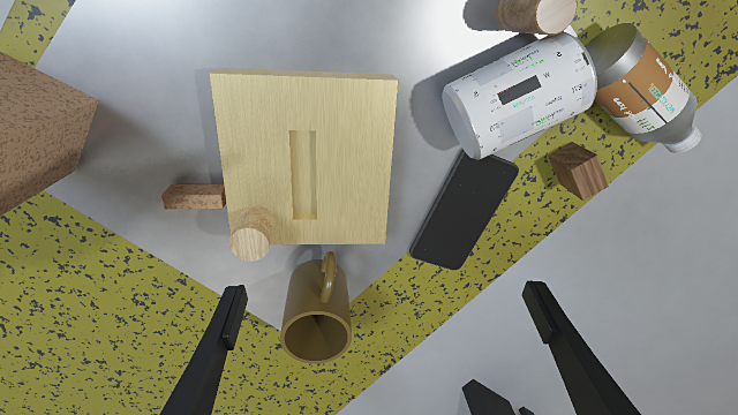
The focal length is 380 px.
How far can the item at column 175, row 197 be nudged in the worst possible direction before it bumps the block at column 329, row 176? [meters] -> 0.006m.
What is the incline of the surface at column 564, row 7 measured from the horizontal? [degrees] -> 0 degrees.
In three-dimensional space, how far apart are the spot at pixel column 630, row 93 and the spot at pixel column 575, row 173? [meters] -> 0.082m.
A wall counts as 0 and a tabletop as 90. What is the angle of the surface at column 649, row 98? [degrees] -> 76 degrees.
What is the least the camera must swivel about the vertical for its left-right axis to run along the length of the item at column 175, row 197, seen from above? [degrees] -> 2 degrees.
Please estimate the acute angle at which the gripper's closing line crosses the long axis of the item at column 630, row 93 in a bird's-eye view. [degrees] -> 36 degrees.
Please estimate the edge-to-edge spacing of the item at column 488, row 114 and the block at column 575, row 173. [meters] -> 0.051m.
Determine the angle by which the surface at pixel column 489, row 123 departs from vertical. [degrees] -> 85 degrees.
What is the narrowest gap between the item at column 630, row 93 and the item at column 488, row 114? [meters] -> 0.005m.
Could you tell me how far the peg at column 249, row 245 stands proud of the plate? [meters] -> 0.044m.
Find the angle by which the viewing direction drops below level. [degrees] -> 63 degrees.
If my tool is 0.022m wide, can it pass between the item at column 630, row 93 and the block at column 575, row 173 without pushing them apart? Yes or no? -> Yes.
